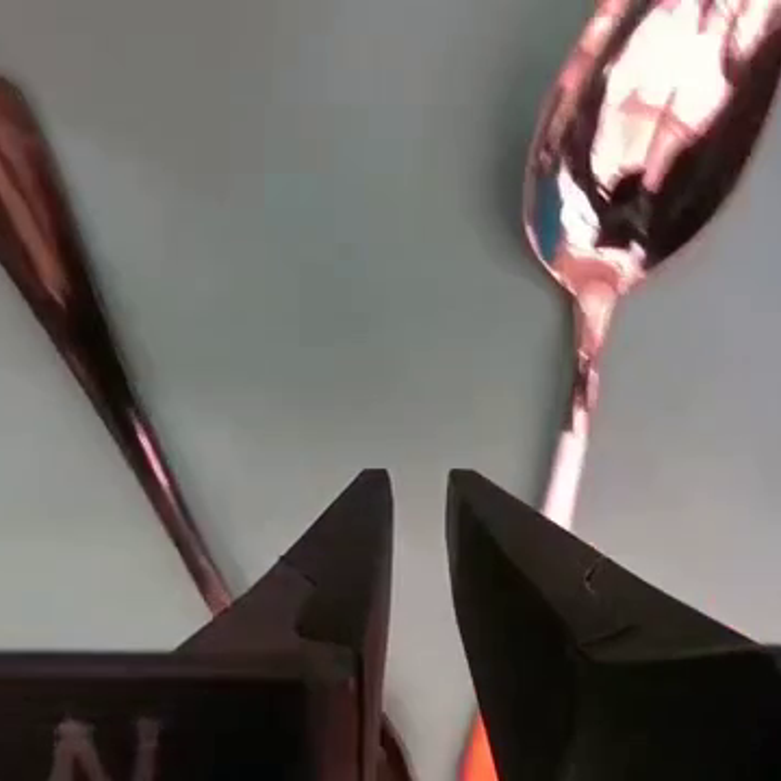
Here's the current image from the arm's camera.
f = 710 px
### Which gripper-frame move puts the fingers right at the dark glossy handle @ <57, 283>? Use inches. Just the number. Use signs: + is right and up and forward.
-2.5, +1.2, +0.9

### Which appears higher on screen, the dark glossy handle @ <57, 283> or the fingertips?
the dark glossy handle @ <57, 283>

